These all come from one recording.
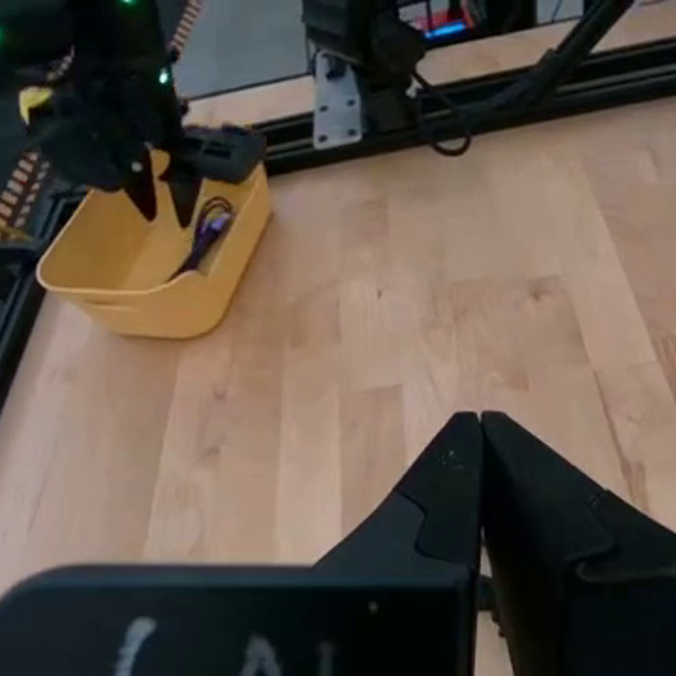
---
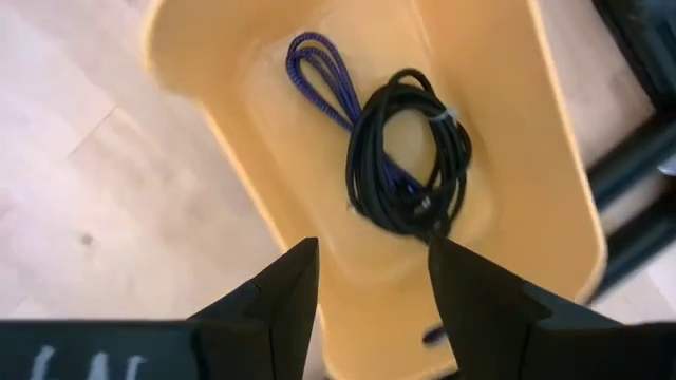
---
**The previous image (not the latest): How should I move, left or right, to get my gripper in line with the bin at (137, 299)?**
left

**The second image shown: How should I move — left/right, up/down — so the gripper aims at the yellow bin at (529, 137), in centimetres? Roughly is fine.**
8 right; 2 up

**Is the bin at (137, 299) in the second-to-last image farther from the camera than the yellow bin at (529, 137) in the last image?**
Yes.

